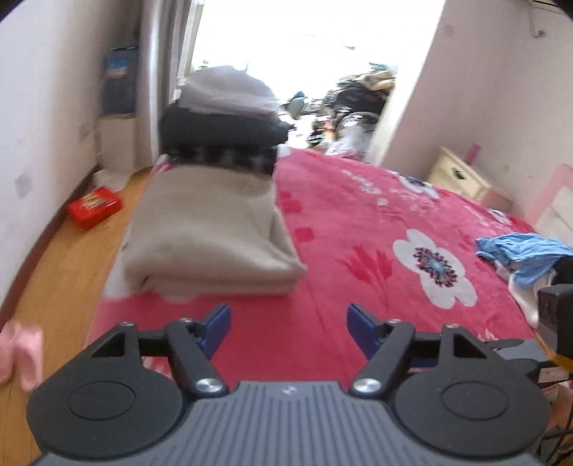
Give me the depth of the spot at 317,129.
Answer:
226 centimetres.
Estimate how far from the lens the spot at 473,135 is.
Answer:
161 centimetres.
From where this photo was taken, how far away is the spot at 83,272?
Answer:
82 centimetres.
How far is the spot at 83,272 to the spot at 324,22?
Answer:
342 centimetres.
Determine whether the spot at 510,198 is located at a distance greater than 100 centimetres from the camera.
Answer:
Yes.
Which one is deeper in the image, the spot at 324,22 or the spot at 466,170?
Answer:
The spot at 324,22.
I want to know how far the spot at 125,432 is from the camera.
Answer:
4 centimetres.
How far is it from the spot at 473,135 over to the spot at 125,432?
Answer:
236 centimetres.
